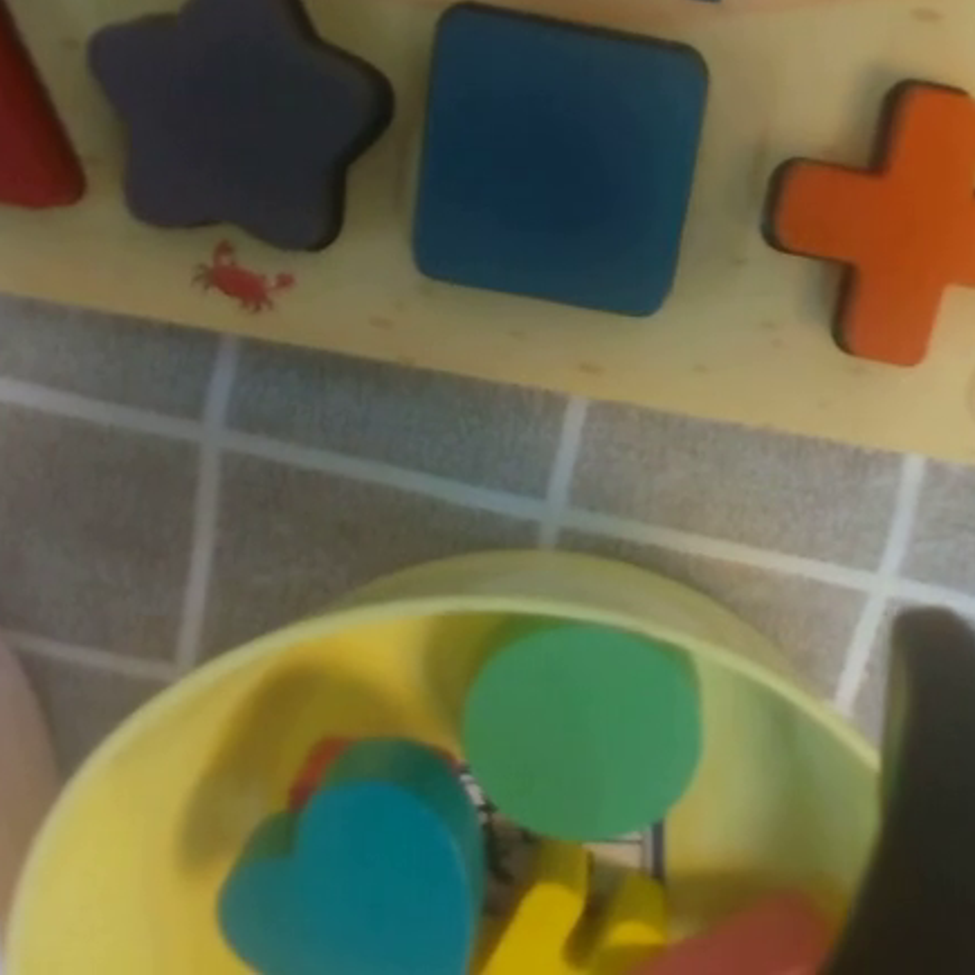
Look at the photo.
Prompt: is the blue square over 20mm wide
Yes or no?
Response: Yes.

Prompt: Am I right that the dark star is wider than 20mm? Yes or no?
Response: Yes.

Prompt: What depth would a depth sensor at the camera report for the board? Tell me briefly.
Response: Close to 183mm.

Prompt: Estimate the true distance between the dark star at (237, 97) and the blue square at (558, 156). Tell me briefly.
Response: They're about 40mm apart.

